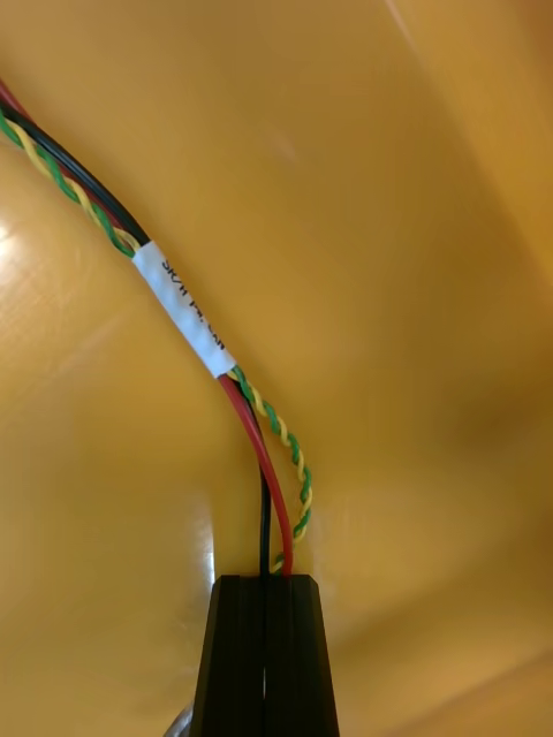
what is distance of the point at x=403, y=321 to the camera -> 8.0 centimeters.
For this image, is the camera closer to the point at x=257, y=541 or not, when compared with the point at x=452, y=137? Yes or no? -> No
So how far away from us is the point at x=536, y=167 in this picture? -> Its depth is about 7.1 centimeters.
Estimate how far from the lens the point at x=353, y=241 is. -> That's 7.4 centimeters.
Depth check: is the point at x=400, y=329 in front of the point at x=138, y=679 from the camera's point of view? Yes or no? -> Yes
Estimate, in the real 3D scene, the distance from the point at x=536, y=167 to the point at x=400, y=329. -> Roughly 3.3 centimeters in a straight line.
